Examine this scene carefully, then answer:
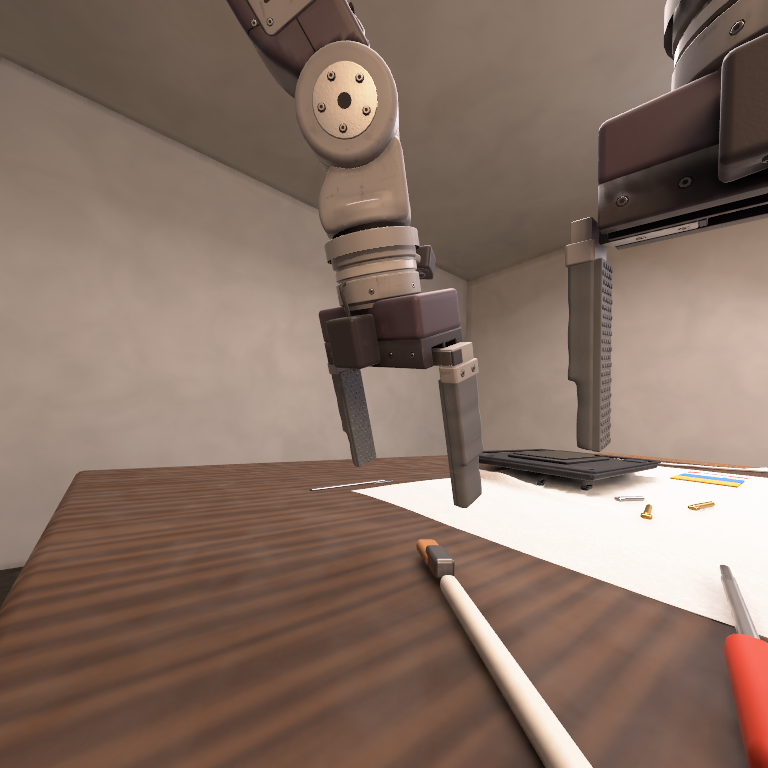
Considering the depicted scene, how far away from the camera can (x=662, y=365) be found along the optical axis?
256.8cm

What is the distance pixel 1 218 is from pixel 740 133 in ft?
8.906

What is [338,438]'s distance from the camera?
2872mm

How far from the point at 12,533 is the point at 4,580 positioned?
8.94 inches

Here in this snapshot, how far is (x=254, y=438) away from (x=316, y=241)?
170.9cm

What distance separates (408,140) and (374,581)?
252.0cm

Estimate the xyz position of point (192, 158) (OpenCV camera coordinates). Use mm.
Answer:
(-1307, -1539, 2259)

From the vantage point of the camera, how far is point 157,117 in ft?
6.657

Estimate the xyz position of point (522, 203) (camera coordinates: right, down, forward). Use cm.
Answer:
(110.5, -144.0, 264.1)

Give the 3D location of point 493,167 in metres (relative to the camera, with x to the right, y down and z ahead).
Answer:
(0.756, -1.495, 2.287)

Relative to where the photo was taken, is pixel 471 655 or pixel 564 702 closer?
pixel 564 702

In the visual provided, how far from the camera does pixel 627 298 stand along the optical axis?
9.172 ft

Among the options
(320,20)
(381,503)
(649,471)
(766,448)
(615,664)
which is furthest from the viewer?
(766,448)

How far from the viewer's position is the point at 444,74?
5.550 feet

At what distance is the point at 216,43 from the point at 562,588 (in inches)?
96.20

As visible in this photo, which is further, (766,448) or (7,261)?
(766,448)

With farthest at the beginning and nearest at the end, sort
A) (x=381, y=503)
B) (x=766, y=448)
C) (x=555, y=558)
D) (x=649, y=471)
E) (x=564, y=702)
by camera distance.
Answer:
(x=766, y=448) → (x=649, y=471) → (x=381, y=503) → (x=555, y=558) → (x=564, y=702)

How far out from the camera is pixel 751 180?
0.120 meters

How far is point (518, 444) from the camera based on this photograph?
340.5cm

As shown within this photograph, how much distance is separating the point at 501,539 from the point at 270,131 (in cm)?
261.4

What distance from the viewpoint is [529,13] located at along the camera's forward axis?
4.671 feet

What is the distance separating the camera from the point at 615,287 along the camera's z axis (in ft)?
9.427

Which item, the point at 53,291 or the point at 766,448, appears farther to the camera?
the point at 766,448
